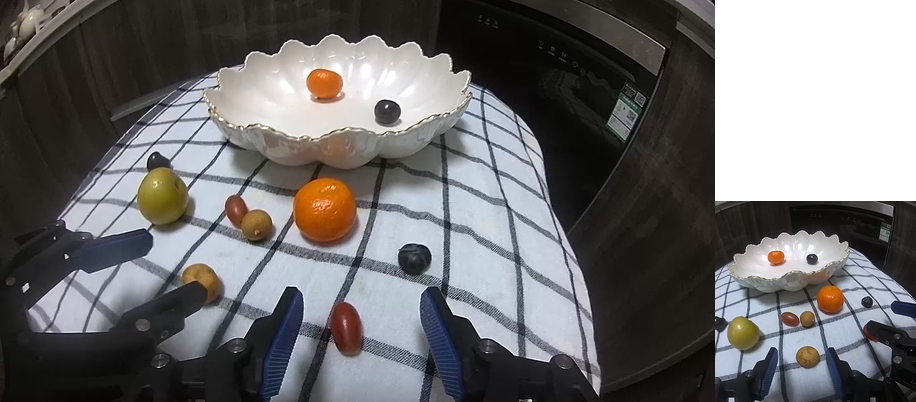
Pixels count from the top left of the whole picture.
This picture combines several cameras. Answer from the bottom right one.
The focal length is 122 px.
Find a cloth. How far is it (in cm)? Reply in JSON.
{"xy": [783, 392], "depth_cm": 12.7}
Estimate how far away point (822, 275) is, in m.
0.188
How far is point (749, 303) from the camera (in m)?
0.231
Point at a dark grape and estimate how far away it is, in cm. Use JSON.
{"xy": [811, 259], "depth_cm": 27.8}
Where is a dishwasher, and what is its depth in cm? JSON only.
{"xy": [842, 224], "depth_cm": 41.8}
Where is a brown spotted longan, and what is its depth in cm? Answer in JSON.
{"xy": [807, 356], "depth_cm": 13.4}
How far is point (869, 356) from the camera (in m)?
0.142
